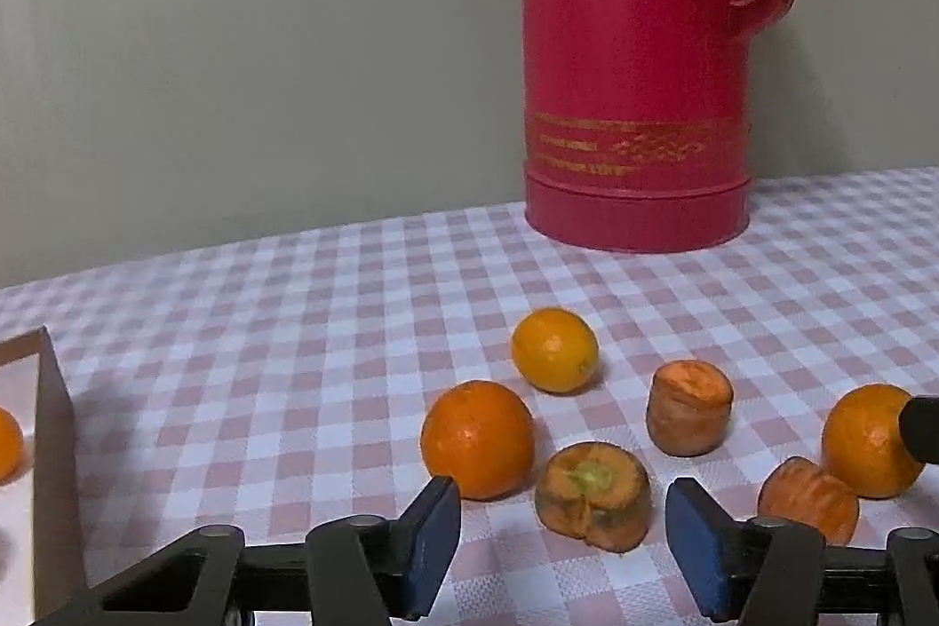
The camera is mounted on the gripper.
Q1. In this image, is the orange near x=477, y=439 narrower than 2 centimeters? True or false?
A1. false

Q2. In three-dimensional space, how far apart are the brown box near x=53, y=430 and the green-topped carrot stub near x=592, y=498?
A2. It comes to 20.7 centimeters.

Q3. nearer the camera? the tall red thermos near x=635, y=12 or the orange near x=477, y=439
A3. It's the orange.

